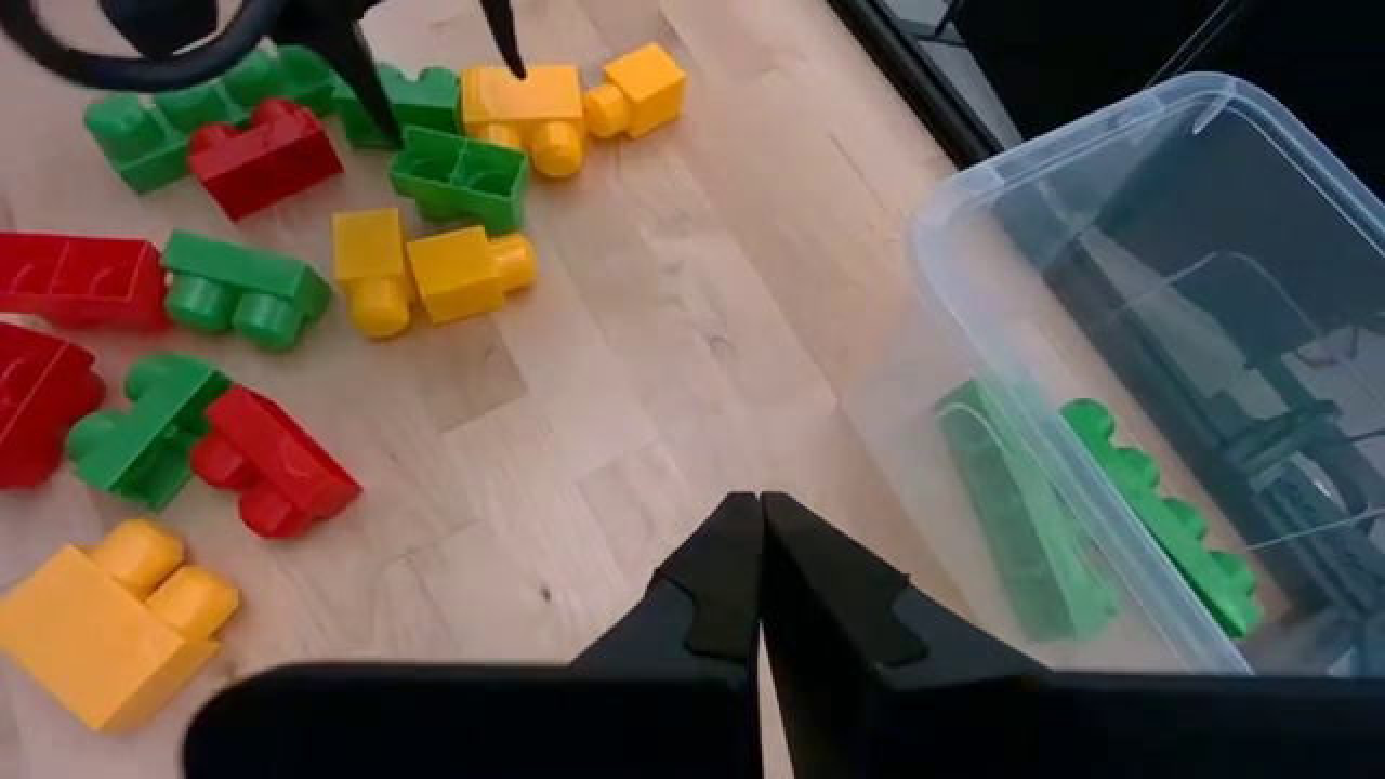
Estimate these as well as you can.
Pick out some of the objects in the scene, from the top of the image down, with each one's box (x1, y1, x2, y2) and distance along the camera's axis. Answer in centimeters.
1. yellow toy block: [582, 43, 686, 138]; 39.0 cm
2. green toy block: [84, 45, 335, 195]; 34.4 cm
3. green toy block: [333, 63, 461, 147]; 36.6 cm
4. yellow toy block: [461, 65, 584, 177]; 37.4 cm
5. clear plastic bin: [846, 74, 1385, 675]; 38.3 cm
6. red toy block: [188, 97, 342, 221]; 35.0 cm
7. green toy block: [390, 128, 528, 236]; 36.5 cm
8. yellow toy block: [333, 208, 418, 338]; 32.8 cm
9. yellow toy block: [407, 227, 537, 325]; 33.4 cm
10. green toy block: [162, 229, 331, 351]; 32.0 cm
11. red toy block: [0, 232, 171, 331]; 30.3 cm
12. red toy block: [0, 322, 104, 489]; 28.7 cm
13. green toy block: [65, 353, 232, 511]; 28.4 cm
14. green toy block: [935, 381, 1121, 641]; 27.2 cm
15. red toy block: [193, 385, 361, 539]; 28.8 cm
16. green toy block: [1063, 398, 1264, 638]; 32.2 cm
17. yellow toy block: [0, 519, 238, 731]; 26.1 cm

